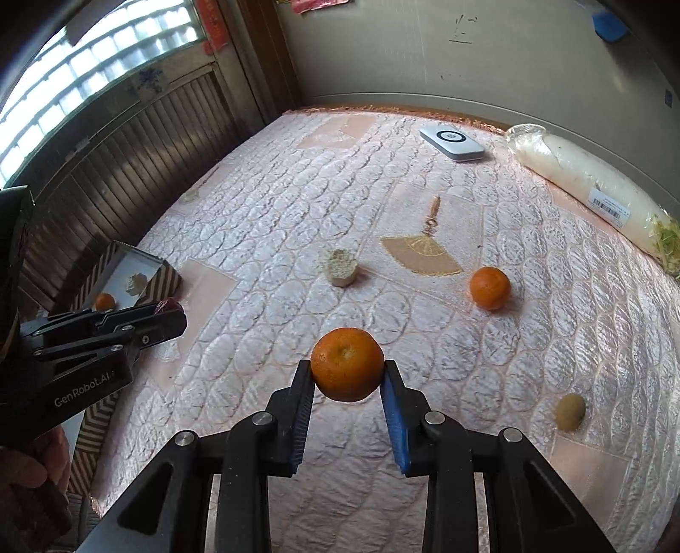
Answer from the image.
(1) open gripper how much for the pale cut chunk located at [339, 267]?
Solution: 1.1 inches
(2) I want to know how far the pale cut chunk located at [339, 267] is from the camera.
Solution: 8.2 inches
